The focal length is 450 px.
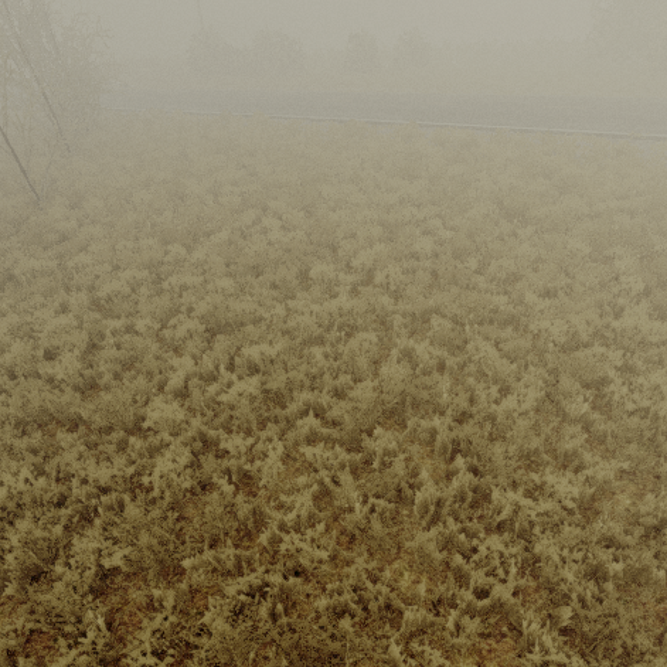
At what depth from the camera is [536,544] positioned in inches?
168

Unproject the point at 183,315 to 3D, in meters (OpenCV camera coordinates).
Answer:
(-3.06, -0.35, 9.32)

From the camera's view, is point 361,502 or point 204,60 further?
point 204,60

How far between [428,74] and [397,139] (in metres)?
18.3

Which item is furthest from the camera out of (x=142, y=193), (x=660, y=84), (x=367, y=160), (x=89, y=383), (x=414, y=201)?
(x=660, y=84)

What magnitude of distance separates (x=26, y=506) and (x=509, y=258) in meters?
9.05

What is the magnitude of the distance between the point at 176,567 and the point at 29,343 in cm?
523

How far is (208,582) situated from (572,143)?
16403 mm

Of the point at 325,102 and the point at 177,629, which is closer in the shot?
the point at 177,629

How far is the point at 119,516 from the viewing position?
16.8 ft

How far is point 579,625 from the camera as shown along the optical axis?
162 inches

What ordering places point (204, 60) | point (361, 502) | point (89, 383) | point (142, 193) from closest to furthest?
point (361, 502) < point (89, 383) < point (142, 193) < point (204, 60)

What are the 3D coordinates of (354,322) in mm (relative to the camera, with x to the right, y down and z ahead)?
(373, -180, 8004)

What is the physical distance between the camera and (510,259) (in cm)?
906

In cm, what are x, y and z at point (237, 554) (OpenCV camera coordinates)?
(-105, 242, 483)

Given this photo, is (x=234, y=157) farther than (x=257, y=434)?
Yes

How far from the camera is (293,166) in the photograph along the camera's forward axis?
15.6 m

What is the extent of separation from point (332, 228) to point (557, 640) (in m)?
10.1

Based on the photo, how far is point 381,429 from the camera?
5.84m

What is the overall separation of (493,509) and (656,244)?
316 inches

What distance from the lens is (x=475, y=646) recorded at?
4036mm

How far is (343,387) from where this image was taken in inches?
273
